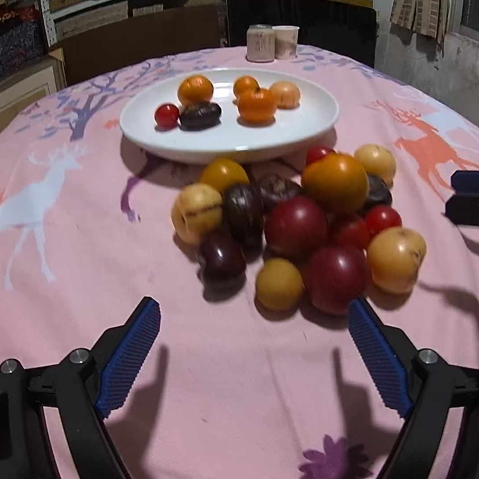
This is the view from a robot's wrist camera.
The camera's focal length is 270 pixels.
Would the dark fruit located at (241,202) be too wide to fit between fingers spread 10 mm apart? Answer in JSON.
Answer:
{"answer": true}
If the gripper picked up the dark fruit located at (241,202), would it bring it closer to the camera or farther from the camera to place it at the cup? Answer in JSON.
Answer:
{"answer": "farther"}
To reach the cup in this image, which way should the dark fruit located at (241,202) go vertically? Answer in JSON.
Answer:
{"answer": "up"}
